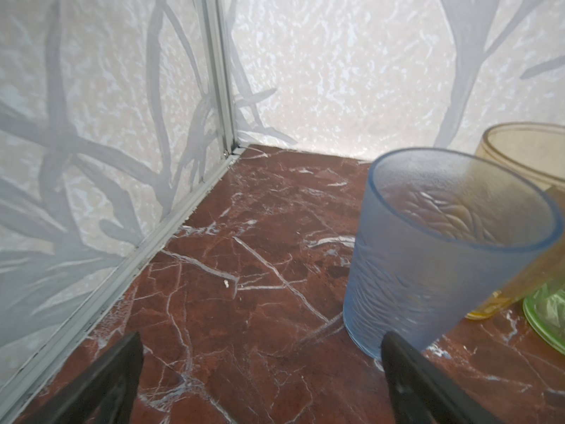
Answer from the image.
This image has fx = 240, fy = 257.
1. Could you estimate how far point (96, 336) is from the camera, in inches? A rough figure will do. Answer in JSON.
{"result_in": 8}
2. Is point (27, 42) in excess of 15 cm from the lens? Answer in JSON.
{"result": true}
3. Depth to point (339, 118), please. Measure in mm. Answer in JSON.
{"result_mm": 442}
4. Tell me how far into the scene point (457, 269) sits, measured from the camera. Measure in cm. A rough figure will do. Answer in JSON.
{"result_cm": 11}
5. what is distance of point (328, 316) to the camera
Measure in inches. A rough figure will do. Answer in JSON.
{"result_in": 9}
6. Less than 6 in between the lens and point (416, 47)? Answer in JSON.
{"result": false}
